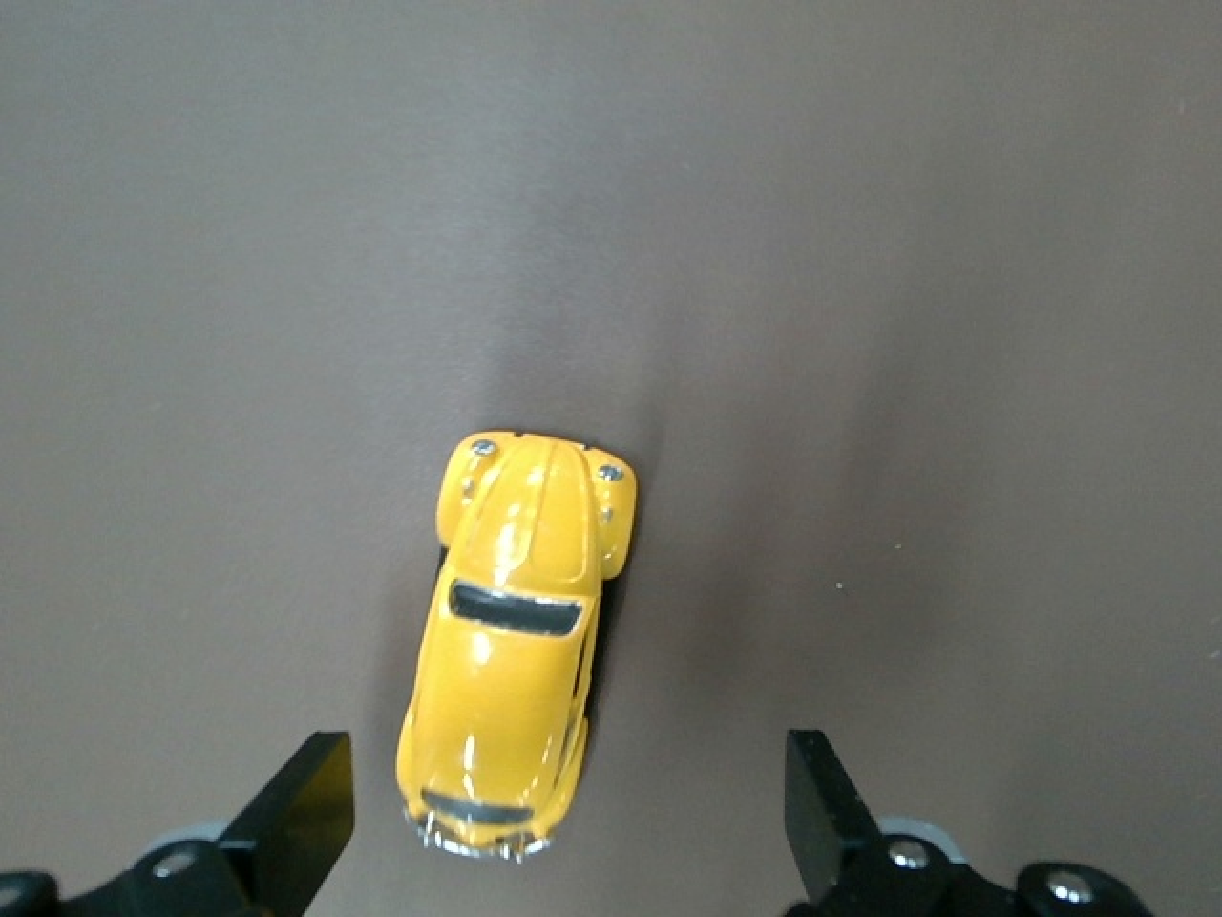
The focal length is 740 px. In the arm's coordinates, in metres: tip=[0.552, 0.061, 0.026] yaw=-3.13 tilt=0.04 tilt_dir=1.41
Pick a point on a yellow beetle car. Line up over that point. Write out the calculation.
Yellow beetle car: at (537, 511)
Spot straight below the gripper: (572, 734)
Offset right in the picture ≈ -0.007 m
Offset up in the picture ≈ 0.050 m
Picture right, in the arm's axes = (cos(yaw), sin(yaw)) = (cos(-3.13), sin(-3.13)) = (-1.000, -0.012)
Picture up, in the arm's axes = (-sin(yaw), cos(yaw)) = (0.012, -1.000)
Move = offset right × picture right + offset up × picture up = -0.007 × (-1.000, -0.012) + 0.050 × (0.012, -1.000) = (0.008, -0.050) m
New position = tip + move = (0.552, 0.061) + (0.008, -0.050) = (0.560, 0.011) m
Distance to move = √(0.008² + (-0.050)²) = 0.051 m
Lined up before moving (within 0.02 m)? 0.051 ≥ 0.02, so no
